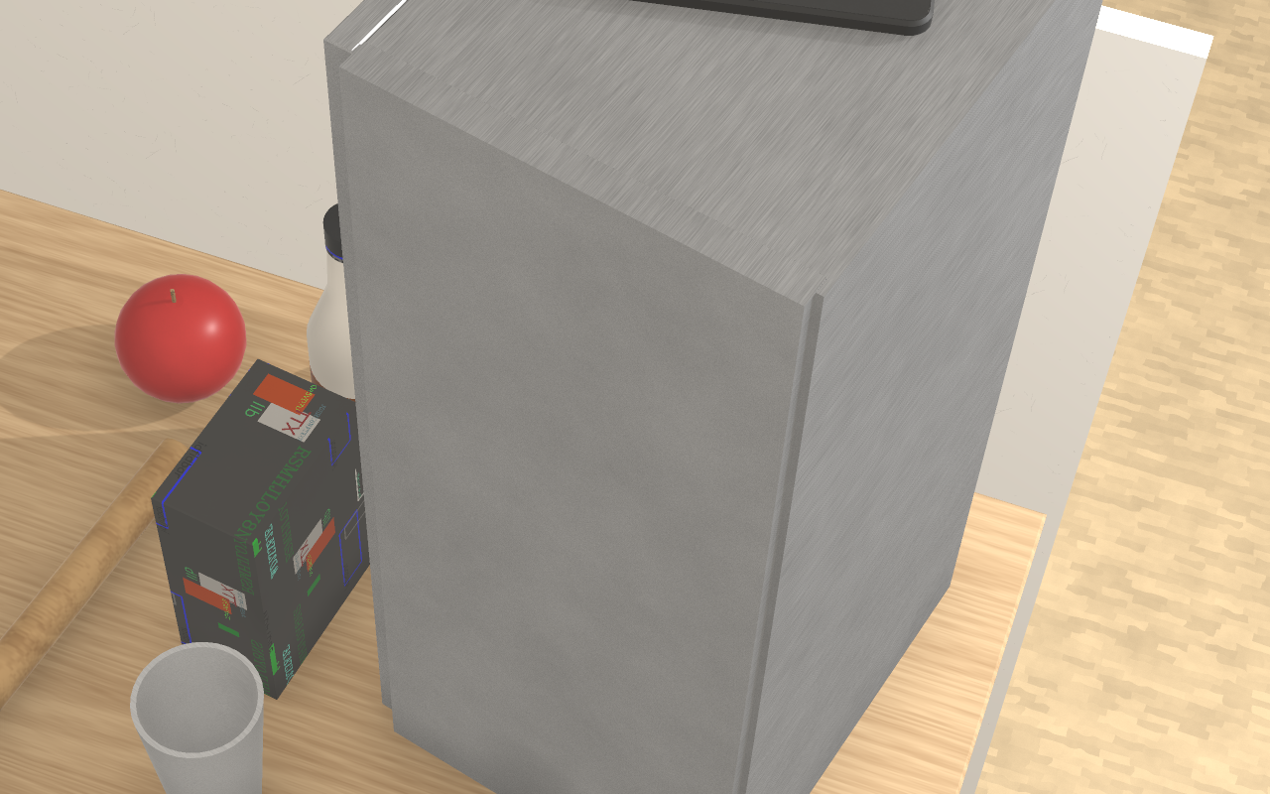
Question: How far away does the surface at (212,248) sit from the point where this was shot? (in m) Roughly is fine.
Answer: 2.0 m

Question: Say whether the surface at (239,336) is located less than 2 m from the camera that shot this. Answer yes or no.
Answer: Yes

Question: distance from camera to the box at (266,522)? (in m) Roughly is fine.
Answer: 1.3 m

Question: How far are the surface at (155,324) and the box at (266,522) from each other? (in m) Roughly is fine.
Answer: 0.2 m

Question: How far back from the lens is the cup at (201,718)? (in m) Roughly is fine.
Answer: 1.3 m

Question: What depth would a depth sensor at the camera report for the surface at (224,584)? (in m) Roughly is fine.
Answer: 1.3 m

Question: In this picture, how far from the camera is the surface at (96,154)? (in m) Roughly is fine.
Answer: 1.9 m

Question: Give me the range from the camera to the surface at (203,236). (in m) Roughly is fine.
Answer: 2.0 m

